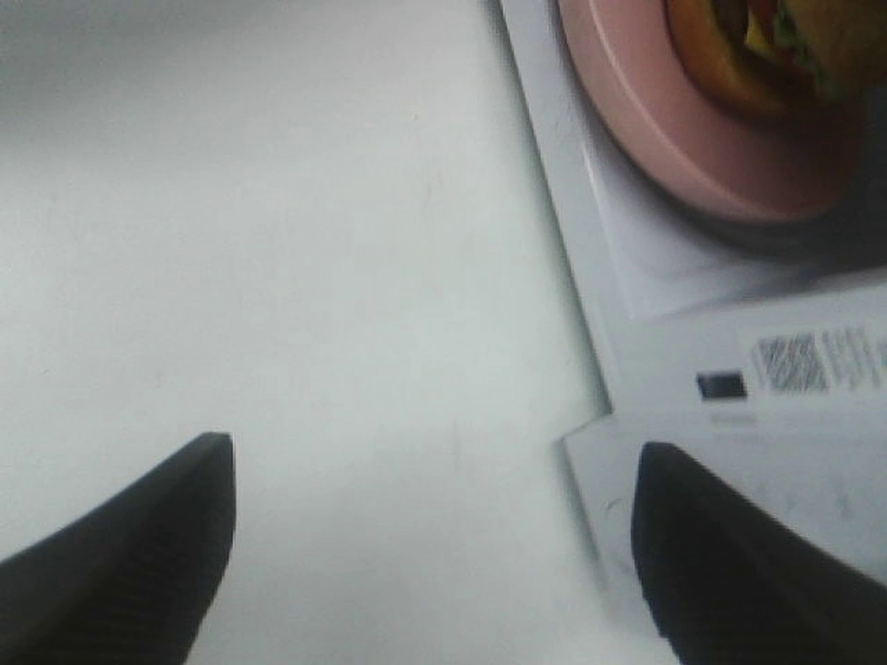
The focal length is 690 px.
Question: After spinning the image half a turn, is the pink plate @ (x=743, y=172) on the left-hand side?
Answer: yes

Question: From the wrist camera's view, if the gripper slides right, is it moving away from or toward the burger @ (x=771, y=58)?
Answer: toward

